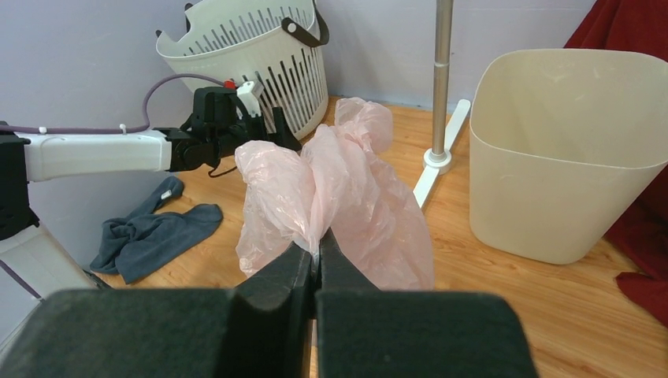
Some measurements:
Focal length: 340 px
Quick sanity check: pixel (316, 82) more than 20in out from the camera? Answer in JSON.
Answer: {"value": true}
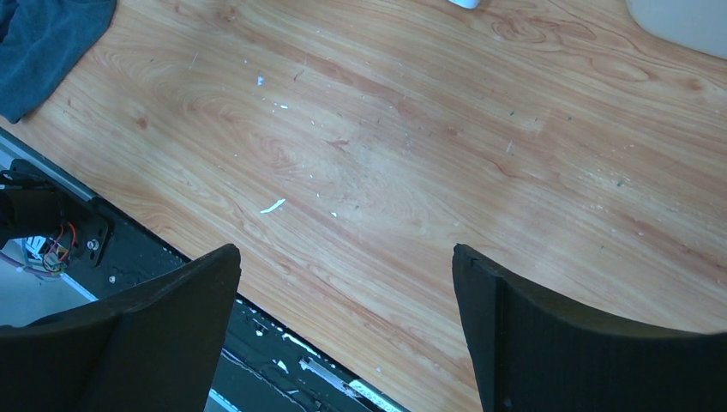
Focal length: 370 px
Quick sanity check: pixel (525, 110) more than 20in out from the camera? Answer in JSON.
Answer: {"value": false}
